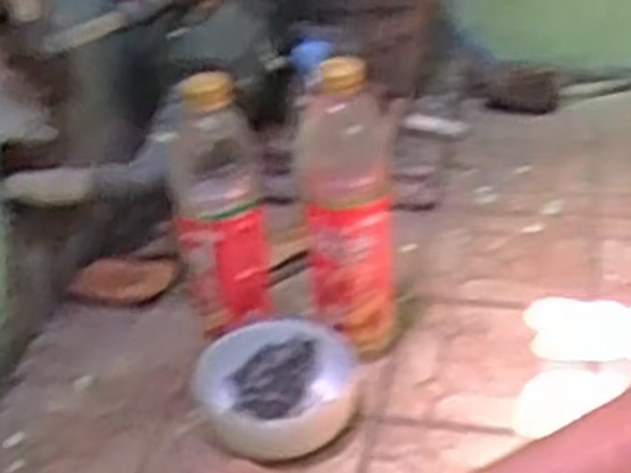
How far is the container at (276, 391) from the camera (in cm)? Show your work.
Opposite edges: (191, 391), (359, 391)
True size ≈ 16.1 cm
Size in pixels = 359 - 191 = 168 px
Focal length ≈ 1040 px
Depth = focal length · true size / size in pixels = 1040 · 16.1 / 168 = 99.7 cm
